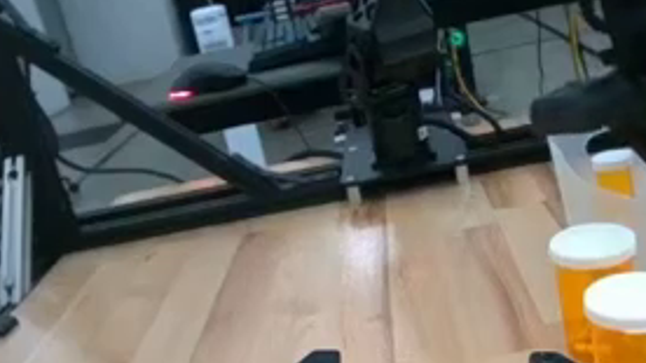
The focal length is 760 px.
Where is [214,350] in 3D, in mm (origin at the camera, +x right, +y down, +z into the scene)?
(-74, 115, 514)

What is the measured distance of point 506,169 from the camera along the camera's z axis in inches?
28.75

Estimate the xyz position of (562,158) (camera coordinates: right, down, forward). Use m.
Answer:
(0.166, -0.016, 0.518)

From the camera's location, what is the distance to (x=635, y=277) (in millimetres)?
345

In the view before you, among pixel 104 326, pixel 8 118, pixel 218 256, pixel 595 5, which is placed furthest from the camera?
pixel 8 118

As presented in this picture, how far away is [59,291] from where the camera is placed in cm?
68.7

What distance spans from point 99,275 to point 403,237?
0.28 metres

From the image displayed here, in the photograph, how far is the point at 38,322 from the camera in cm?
63.3

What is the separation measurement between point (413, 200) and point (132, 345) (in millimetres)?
292

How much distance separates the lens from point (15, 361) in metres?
0.57

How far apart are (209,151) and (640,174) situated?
0.44 meters

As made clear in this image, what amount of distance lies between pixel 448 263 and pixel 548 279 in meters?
0.08

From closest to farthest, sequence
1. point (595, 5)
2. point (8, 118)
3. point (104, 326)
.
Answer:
point (595, 5) < point (104, 326) < point (8, 118)

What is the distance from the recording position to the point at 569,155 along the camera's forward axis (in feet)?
1.72

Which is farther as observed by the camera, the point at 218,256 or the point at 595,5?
the point at 218,256

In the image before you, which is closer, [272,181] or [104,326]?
[104,326]

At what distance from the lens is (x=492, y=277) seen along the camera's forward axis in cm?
52.4

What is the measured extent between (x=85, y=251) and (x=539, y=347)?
50.7 cm

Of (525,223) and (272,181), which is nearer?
(525,223)

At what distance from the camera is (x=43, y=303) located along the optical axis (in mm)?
671

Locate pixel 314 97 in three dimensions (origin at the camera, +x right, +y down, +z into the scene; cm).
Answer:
(-0.9, -11.2, 105.1)

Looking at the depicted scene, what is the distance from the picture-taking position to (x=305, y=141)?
96.2 centimetres

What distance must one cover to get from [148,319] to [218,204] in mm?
199
